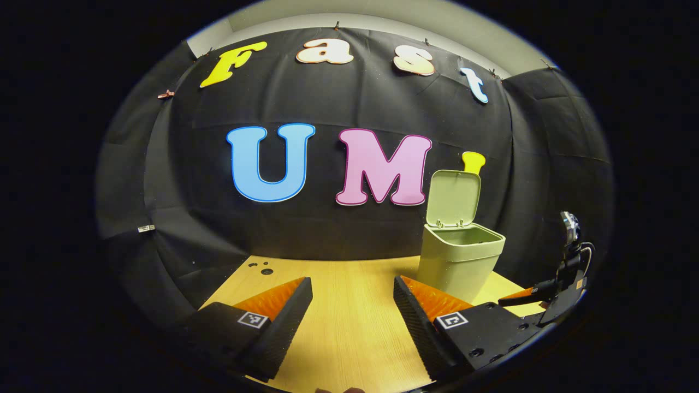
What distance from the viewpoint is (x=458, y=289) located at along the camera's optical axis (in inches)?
13.15

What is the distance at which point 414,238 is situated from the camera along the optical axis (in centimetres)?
73.4

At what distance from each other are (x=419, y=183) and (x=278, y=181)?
0.537m

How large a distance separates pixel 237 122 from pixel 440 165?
838mm

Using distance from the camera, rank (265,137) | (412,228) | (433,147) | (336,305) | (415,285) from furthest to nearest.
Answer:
(412,228)
(433,147)
(265,137)
(336,305)
(415,285)

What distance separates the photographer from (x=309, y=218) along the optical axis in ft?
2.137

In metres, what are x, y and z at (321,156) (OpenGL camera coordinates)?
(-0.097, 0.180, -0.586)

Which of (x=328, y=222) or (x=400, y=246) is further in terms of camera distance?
(x=400, y=246)

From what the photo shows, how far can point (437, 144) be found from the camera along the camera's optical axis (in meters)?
0.619

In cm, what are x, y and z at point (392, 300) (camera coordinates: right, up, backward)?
(13.9, -36.3, -47.4)

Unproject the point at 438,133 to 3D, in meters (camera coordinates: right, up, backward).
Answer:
(0.369, 0.325, -0.605)

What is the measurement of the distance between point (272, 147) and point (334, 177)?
0.850 ft

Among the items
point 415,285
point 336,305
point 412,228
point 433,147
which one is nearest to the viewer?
point 415,285

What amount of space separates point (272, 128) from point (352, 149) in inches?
12.00

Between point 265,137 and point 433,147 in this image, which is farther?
point 433,147

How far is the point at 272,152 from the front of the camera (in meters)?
0.553

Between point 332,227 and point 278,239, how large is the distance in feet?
0.780

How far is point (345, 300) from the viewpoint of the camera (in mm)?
483

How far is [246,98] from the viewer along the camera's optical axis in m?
0.469

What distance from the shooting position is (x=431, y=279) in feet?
1.276

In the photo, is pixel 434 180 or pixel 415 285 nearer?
pixel 415 285

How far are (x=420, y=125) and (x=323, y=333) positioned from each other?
33.69 inches

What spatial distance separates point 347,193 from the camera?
63.4cm
